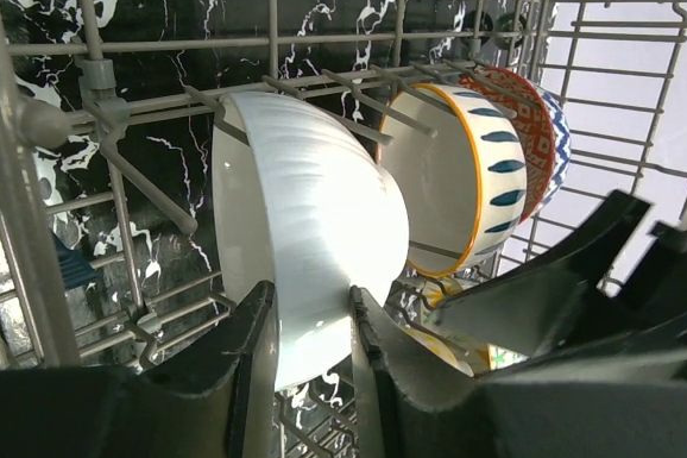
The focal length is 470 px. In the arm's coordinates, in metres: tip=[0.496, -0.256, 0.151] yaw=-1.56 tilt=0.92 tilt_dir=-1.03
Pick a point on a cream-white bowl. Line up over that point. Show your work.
Cream-white bowl: pixel (310, 218)
Where the gripper would land: (317, 285)
Offset right in the picture ≈ 0.000 m
Offset up in the picture ≈ 0.022 m
Picture right, in the arm's axes = (cos(yaw), sin(yaw)) = (cos(-1.56), sin(-1.56)) = (0.011, -1.000)
Picture up, in the arm's axes = (-sin(yaw), cos(yaw)) = (1.000, 0.011)
Move = offset right · picture right + offset up · picture up = 0.000 · (0.011, -1.000) + 0.022 · (1.000, 0.011) = (0.022, 0.000) m
Target = tip + move = (0.496, -0.256) + (0.022, 0.000) = (0.518, -0.256) m
Distance to move = √(0.022² + 0.000²) = 0.022 m
Lined up already (within 0.02 m)? 0.022 ≥ 0.02, so no
